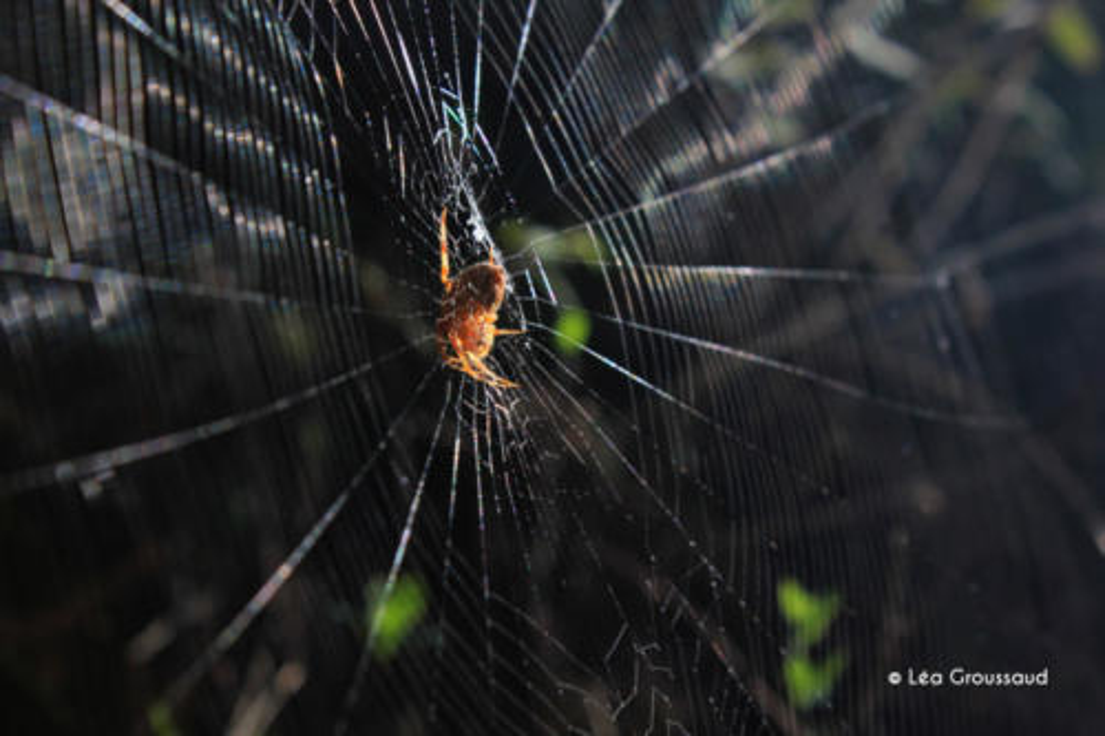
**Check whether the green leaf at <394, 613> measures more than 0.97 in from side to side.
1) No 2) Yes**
1)

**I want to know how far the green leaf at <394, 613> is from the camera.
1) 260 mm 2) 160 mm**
1)

